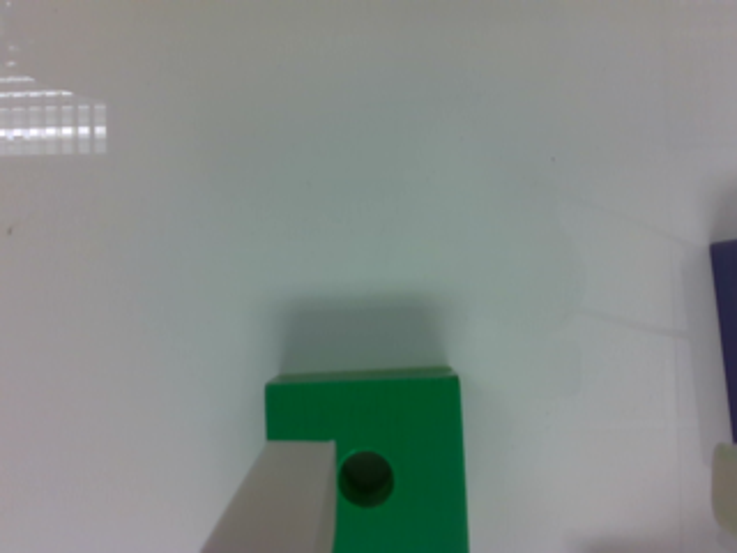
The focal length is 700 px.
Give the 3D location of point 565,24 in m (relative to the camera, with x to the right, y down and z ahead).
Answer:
(0.067, -0.086, 0.245)

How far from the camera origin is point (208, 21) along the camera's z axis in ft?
0.807

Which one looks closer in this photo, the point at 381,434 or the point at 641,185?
the point at 381,434

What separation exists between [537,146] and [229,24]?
11.5cm

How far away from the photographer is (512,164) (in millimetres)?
244

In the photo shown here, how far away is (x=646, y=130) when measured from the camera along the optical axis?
24.4 centimetres

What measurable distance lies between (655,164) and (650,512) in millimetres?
118

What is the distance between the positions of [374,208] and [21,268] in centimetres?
12.2

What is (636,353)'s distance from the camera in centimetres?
24.2

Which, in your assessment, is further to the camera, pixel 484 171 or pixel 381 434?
pixel 484 171

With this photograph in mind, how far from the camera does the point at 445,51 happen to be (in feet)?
0.804

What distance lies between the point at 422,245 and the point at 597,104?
7.7 centimetres

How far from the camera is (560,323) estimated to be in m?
0.242

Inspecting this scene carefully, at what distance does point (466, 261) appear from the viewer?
0.243 meters

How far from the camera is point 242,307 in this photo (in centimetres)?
24.3

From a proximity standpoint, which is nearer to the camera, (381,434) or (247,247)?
(381,434)

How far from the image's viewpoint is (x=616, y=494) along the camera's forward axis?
24.1 centimetres

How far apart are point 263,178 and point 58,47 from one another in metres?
0.084

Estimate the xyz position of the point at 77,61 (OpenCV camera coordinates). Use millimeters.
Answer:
(-101, -74, 246)

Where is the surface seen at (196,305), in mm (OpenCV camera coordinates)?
(-59, 11, 243)

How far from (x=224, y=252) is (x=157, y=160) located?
0.129 ft
